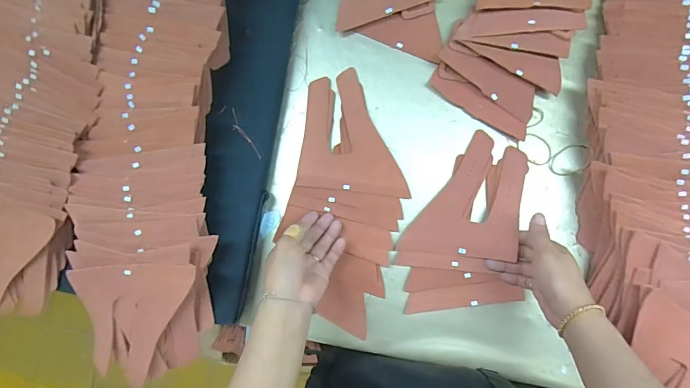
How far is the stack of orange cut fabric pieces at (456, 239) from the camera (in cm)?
50.1
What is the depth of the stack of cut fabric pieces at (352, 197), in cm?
51.9
